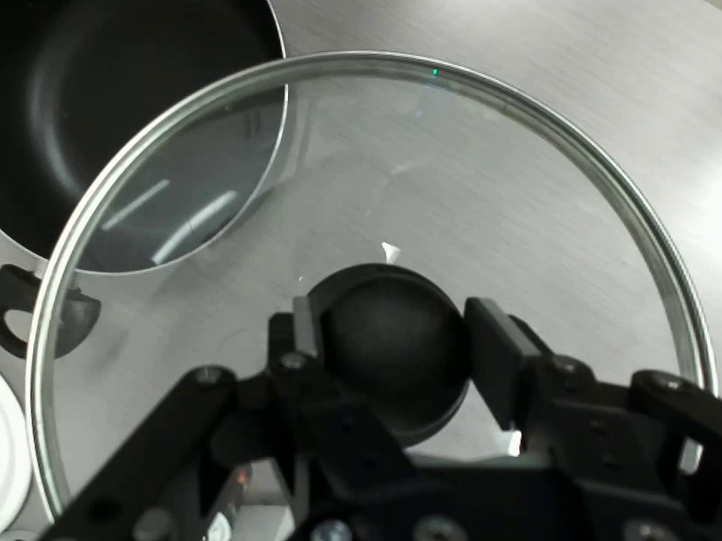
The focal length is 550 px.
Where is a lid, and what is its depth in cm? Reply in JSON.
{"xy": [514, 243], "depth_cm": 43.9}
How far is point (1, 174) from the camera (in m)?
0.43
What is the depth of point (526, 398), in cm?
12.6
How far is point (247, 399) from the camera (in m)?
0.12
